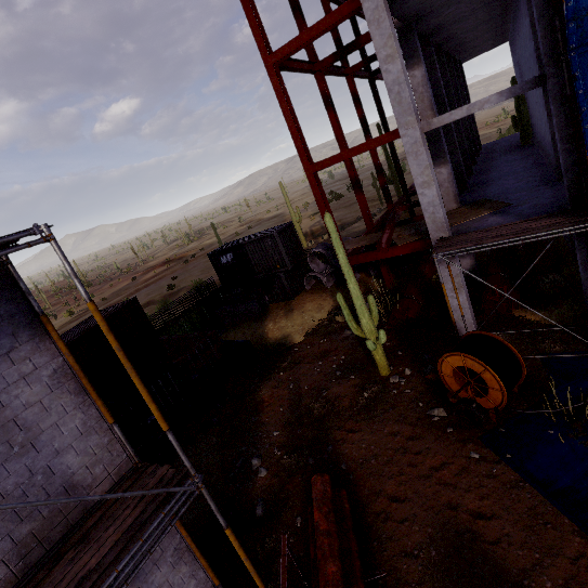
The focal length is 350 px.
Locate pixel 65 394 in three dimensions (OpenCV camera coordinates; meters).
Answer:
(-3.56, 1.55, 5.63)

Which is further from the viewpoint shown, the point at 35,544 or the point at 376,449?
the point at 376,449

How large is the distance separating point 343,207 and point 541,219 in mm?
69948

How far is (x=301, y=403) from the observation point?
13.3m

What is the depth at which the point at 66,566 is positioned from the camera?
15.6 feet

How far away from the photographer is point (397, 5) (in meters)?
10.7

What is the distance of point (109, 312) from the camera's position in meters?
17.3

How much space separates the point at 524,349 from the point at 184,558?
1090 centimetres

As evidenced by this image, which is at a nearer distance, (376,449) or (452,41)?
(376,449)

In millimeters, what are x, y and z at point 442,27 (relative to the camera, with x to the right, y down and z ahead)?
(7027, -12592, 15448)

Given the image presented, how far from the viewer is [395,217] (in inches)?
640

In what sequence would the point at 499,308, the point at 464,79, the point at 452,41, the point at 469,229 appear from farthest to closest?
the point at 464,79 > the point at 452,41 > the point at 499,308 > the point at 469,229

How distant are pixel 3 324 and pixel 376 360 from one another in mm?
10604

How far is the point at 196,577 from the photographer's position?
702 centimetres

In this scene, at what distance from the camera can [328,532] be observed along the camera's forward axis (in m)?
7.38

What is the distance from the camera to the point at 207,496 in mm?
5392

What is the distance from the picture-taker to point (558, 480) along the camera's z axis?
7.37m

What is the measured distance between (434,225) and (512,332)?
4.69 metres

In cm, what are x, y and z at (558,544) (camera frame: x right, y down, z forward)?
(485, 456, 646)

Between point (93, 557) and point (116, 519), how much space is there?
48cm

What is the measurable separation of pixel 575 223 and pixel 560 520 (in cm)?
678

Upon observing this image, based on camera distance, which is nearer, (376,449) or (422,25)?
(376,449)

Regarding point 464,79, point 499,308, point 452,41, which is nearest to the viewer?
point 499,308
